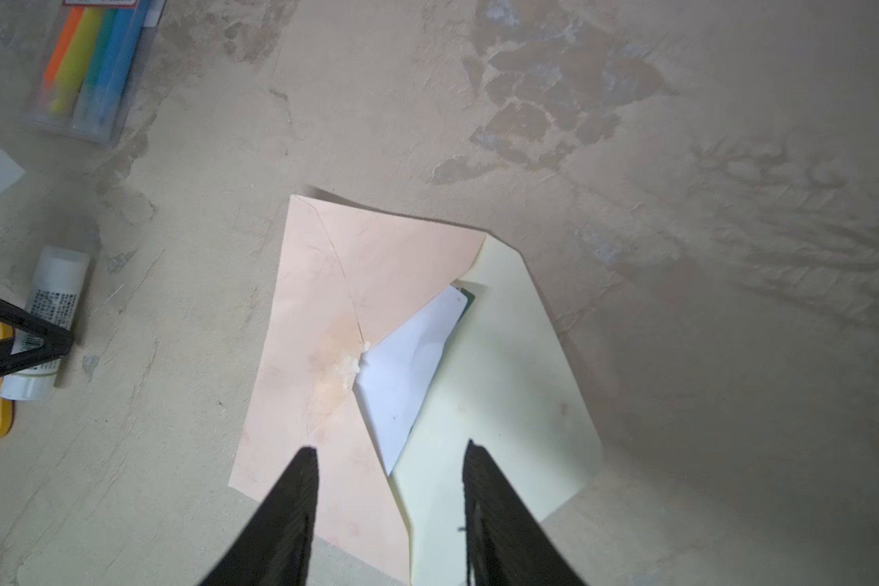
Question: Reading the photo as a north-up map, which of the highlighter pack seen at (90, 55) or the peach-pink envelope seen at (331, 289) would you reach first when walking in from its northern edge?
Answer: the highlighter pack

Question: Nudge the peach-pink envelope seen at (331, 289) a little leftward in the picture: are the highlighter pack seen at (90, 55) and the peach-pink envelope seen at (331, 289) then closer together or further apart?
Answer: closer together

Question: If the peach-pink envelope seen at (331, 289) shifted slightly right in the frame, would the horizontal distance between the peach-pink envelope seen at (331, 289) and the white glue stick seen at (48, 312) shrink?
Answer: no

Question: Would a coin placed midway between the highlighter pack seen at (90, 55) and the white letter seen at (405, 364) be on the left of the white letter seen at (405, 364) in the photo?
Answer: yes

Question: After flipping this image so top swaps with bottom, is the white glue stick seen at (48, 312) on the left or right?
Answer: left

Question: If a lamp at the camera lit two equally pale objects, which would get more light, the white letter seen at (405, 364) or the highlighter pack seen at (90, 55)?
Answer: the white letter

